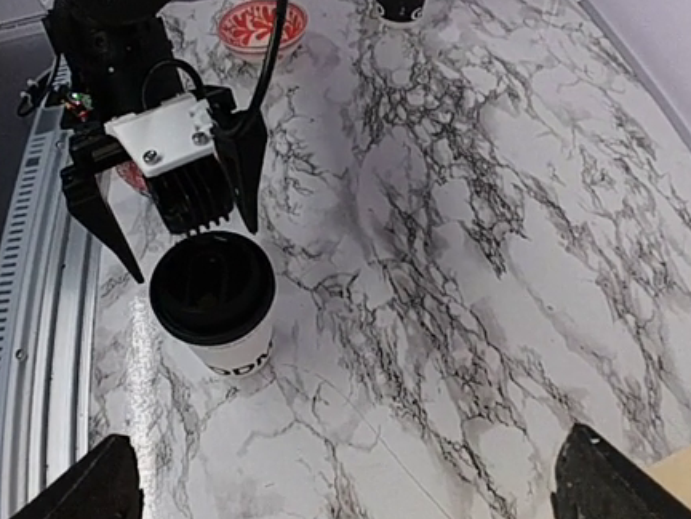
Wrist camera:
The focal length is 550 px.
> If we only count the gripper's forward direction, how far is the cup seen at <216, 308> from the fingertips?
around 22.1 centimeters
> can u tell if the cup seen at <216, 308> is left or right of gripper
left
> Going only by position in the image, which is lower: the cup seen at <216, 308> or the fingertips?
the fingertips
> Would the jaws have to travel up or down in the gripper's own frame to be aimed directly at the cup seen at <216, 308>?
down
